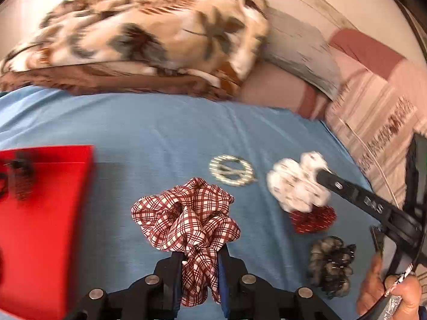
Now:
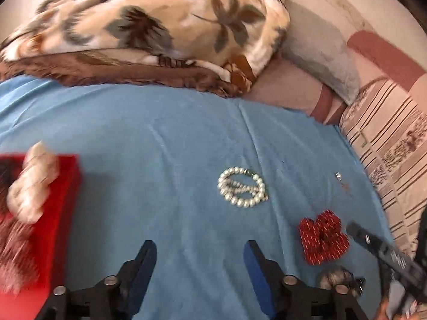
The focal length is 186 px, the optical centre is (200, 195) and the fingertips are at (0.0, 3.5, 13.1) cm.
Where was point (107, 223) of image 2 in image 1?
[116, 202]
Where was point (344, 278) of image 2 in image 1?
[335, 245]
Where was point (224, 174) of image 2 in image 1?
[216, 160]
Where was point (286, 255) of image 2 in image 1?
[276, 226]
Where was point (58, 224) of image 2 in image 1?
[72, 207]
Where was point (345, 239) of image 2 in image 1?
[331, 211]
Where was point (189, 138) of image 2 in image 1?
[185, 134]
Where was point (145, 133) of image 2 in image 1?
[147, 132]
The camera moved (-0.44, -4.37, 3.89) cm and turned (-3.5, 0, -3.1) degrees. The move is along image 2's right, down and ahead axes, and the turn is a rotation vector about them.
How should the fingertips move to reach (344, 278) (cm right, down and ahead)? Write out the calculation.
Same point in image 1: (335, 245)
Lens distortion: too large to triangulate
Depth by eye ≈ 18.0 cm
Right of the camera ≈ 20.1 cm
Down from the camera ≈ 11.5 cm
Offset = (right, down, depth) − fingertips = (20.1, 11.5, 18.0) − (0.0, 3.5, 13.1) = (20.1, 8.0, 4.9) cm
Between the fingers? no
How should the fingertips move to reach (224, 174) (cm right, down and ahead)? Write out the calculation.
Same point in image 1: (216, 160)
Lens distortion: small
Corrected for the turn = (216, 160) rotated by (3.5, 0, 3.1) degrees = (218, 149)
Shift in y = 149 − 174 = -25 px
Pixels from centre = 149 − 195 = -46 px
Depth = (focal length × move down − pixels from centre × move ahead) ÷ shift = (186 × (-4.37) − (-46) × 3.89) ÷ (-25) = (-812.82 − (-178.94)) ÷ (-25) = -633.88 ÷ (-25) = 25.4 cm
Right of the camera ≈ 3.2 cm
Down from the camera ≈ -3.0 cm
Offset = (right, down, depth) − fingertips = (3.2, -3.0, 25.4) − (0.0, 3.5, 13.1) = (3.2, -6.5, 12.3) cm
Between the fingers? no
